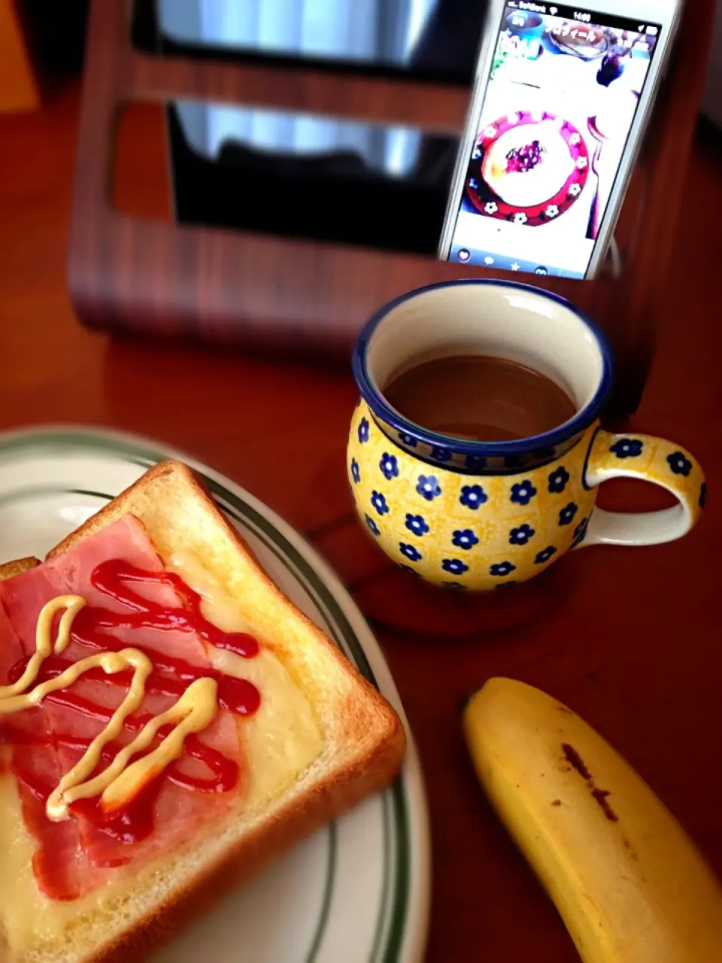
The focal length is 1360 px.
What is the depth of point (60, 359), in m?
0.571
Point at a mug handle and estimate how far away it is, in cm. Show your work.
Position in the image: (646, 469)
Edges: (591, 444), (691, 529)
Apparent size = sqrt((691 - 591)^2 + (529 - 444)^2) = 131 px
Physical size ≈ 4.2 cm
Distance from the camera = focal length * physical size / apparent size = 1360 * 4.2 / 131 = 43.6 cm
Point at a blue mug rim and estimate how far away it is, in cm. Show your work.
Position in the image: (460, 443)
Edges: (354, 372), (611, 391)
Apparent size = sqrt((611 - 354)^2 + (391 - 372)^2) = 258 px
Physical size ≈ 8.0 cm
Distance from the camera = focal length * physical size / apparent size = 1360 * 8.0 / 258 = 42.2 cm
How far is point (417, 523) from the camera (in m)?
0.445
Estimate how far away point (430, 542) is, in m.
0.448
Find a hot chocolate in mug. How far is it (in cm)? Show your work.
Position in the image: (506, 478)
Edges: (353, 360), (671, 539)
Apparent size = sqrt((671 - 353)^2 + (539 - 360)^2) = 365 px
Physical size ≈ 12.0 cm
Distance from the camera = focal length * physical size / apparent size = 1360 * 12.0 / 365 = 44.7 cm
